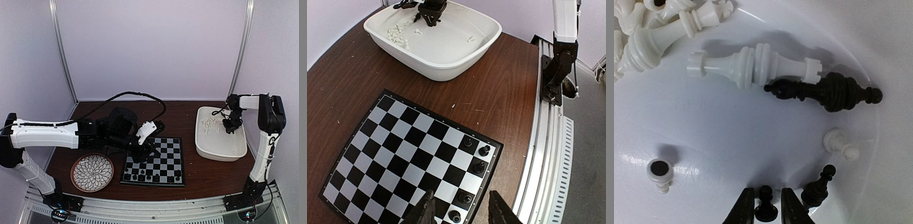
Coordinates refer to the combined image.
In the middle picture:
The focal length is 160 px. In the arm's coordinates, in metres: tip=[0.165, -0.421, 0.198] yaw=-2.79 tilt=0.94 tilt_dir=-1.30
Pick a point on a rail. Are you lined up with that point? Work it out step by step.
Rail: at (550, 153)
Where the gripper would land if lowered straight down: (451, 197)
Gap right in the image ≈ 0.216 m
Gap up in the image ≈ 0.078 m
Image right, in the arm's axes = (cos(yaw), sin(yaw)) = (cos(-2.79), sin(-2.79)) = (-0.939, -0.344)
Image up, in the arm's axes = (-sin(yaw), cos(yaw)) = (0.344, -0.939)
Move = gap right × image right + gap up × image up = 0.216 × (-0.939, -0.344) + 0.078 × (0.344, -0.939) = (-0.176, -0.148) m
New position = tip + move = (0.165, -0.421) + (-0.176, -0.148) = (-0.011, -0.569) m
Length of the move = √((-0.176)² + (-0.148)²) = 0.230 m
Lined up (within 0.02 m)? 0.230 ≥ 0.02, so no
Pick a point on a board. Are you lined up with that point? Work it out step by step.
Board: at (400, 153)
Where the gripper would land if lowered straight down: (451, 197)
Gap right in the image ≈ -0.093 m
Gap up in the image ≈ 0.069 m
Image right, in the arm's axes = (cos(yaw), sin(yaw)) = (cos(-2.79), sin(-2.79)) = (-0.939, -0.344)
Image up, in the arm's axes = (-sin(yaw), cos(yaw)) = (0.344, -0.939)
Move = gap right × image right + gap up × image up = -0.093 × (-0.939, -0.344) + 0.069 × (0.344, -0.939) = (0.111, -0.033) m
New position = tip + move = (0.165, -0.421) + (0.111, -0.033) = (0.276, -0.454) m
Length of the move = √(0.111² + (-0.033)²) = 0.116 m
Lined up (within 0.02 m)? 0.116 ≥ 0.02, so no
